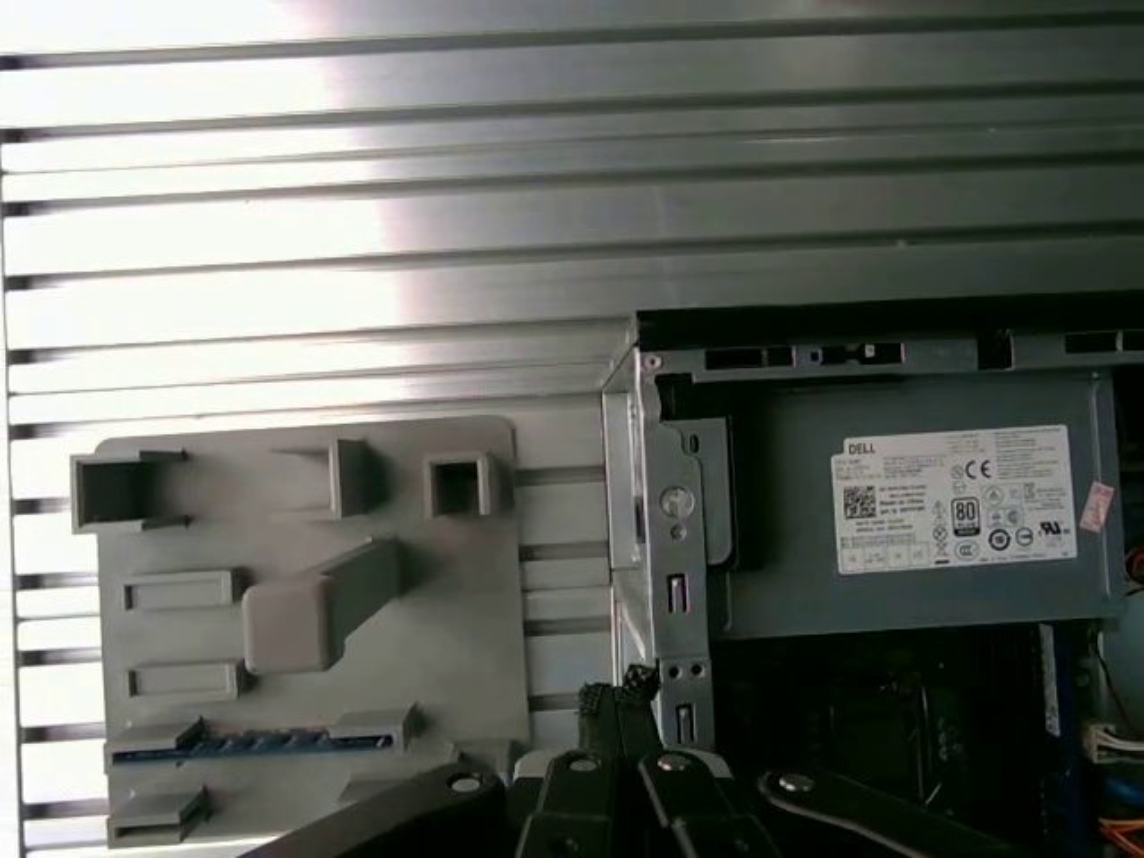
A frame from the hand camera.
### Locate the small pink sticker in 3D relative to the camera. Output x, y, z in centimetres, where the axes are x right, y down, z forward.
(17.0, 1.7, 22.4)

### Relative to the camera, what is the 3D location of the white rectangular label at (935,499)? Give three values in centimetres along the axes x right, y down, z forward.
(11.6, 1.9, 22.2)

